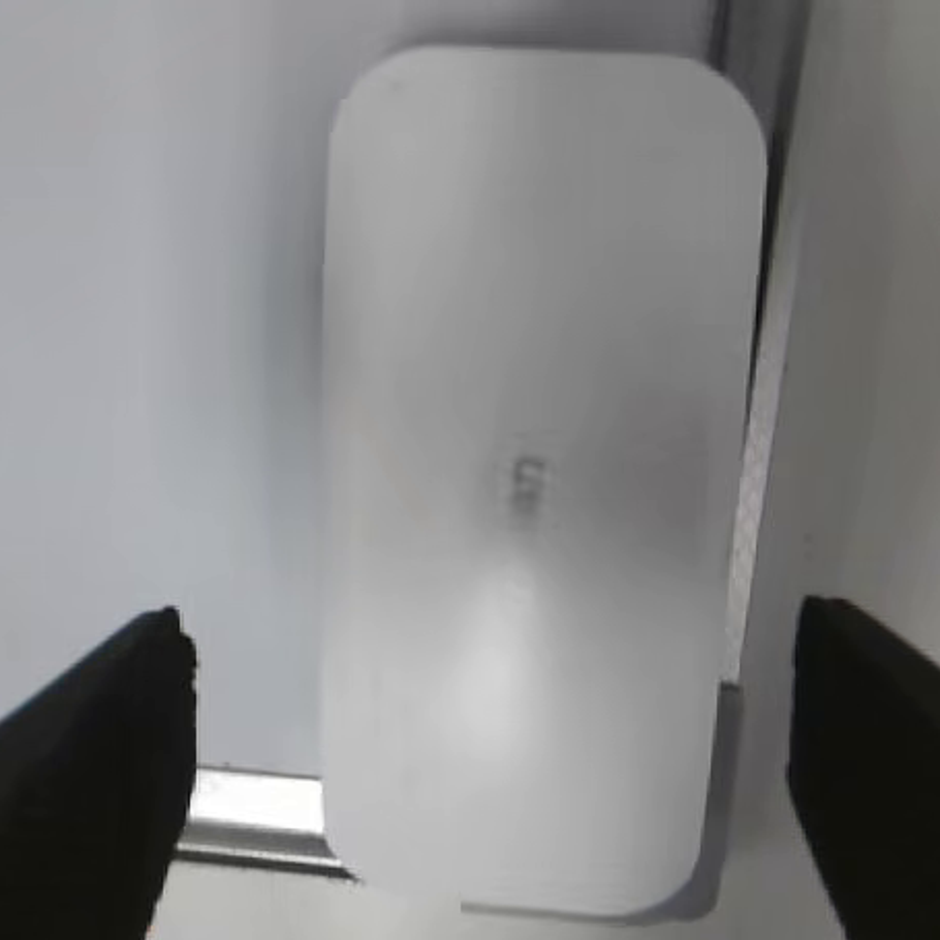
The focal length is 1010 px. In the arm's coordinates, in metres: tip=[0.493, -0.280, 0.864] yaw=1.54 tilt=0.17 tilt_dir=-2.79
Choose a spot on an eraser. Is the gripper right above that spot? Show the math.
Eraser: pixel (536, 476)
Going straight down, the gripper lands at: (499, 558)
Error right in the picture ≈ 0.006 m
Error up in the picture ≈ 0.013 m
Picture right, in the arm's axes = (cos(yaw), sin(yaw)) = (cos(1.54), sin(1.54)) = (0.031, 1.000)
Picture up, in the arm's axes = (-sin(yaw), cos(yaw)) = (-1.000, 0.031)
Move = error right × picture right + error up × picture up = 0.006 × (0.031, 1.000) + 0.013 × (-1.000, 0.031) = (-0.013, 0.006) m
New position = tip + move = (0.493, -0.280) + (-0.013, 0.006) = (0.480, -0.274) m
Length of the move = √((-0.013)² + 0.006²) = 0.014 m
Lined up (within 0.02 m)? 0.014 < 0.02, so yes
